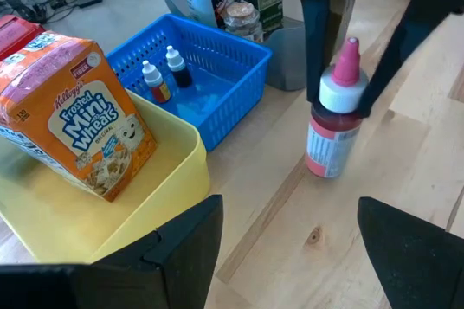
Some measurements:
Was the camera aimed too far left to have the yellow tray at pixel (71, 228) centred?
no

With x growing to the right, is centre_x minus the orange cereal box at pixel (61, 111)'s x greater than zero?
yes

